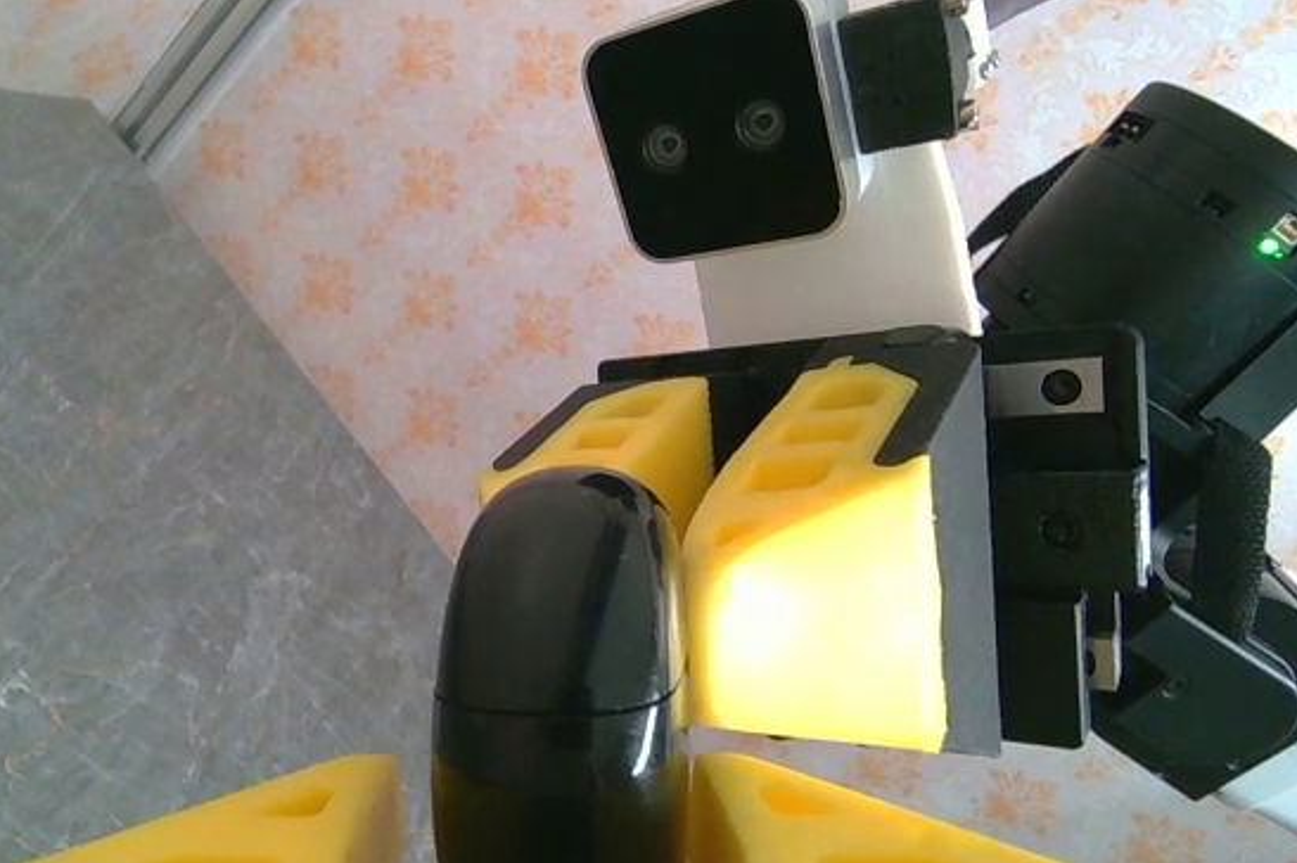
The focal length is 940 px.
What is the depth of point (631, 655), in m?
0.084
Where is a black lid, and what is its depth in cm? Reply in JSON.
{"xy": [560, 627], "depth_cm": 8.4}
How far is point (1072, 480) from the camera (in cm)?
14.8
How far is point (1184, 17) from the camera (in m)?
0.546
